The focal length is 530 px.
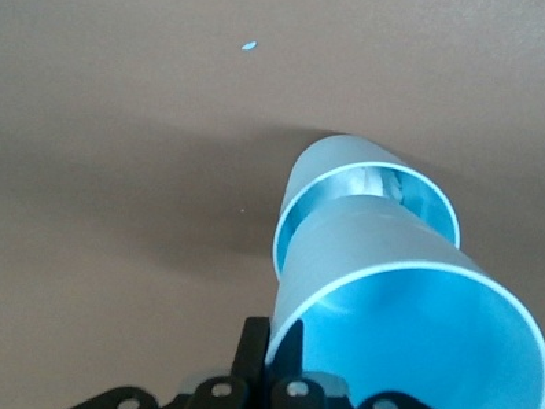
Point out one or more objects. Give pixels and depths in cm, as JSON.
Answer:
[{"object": "light-blue cup", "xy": [412, 342], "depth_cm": 20.0}]

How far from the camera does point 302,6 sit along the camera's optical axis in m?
0.254

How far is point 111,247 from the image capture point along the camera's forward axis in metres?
0.302

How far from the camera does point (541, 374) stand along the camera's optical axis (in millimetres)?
138

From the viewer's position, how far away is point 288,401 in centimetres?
11.7

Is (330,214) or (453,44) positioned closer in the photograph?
(330,214)

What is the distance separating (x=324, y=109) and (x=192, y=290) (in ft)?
0.421

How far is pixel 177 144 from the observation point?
280mm

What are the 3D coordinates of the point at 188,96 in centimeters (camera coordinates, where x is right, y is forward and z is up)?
(-4.2, 27.1, 5.5)

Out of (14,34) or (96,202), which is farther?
(96,202)

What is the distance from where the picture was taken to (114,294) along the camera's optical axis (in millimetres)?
313

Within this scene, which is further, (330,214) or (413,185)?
(413,185)

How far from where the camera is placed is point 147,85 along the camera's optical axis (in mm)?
269

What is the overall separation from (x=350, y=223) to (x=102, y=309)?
0.650 feet

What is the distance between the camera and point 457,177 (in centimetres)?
28.7

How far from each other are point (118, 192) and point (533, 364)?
0.218 metres

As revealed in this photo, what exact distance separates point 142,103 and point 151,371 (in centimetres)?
16.4

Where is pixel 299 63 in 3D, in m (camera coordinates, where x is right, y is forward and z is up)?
(0.014, 0.264, 0.071)
